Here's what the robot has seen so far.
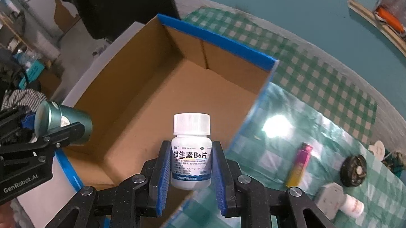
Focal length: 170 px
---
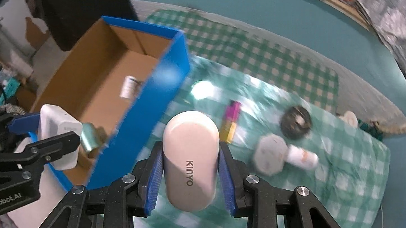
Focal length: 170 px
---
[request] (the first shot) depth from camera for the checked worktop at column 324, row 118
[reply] The camera is 0.247 m from the checked worktop at column 324, row 118.
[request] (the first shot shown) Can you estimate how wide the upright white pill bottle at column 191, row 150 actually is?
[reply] Close to 0.025 m.
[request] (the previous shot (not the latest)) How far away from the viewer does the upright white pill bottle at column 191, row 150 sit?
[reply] That's 0.101 m.
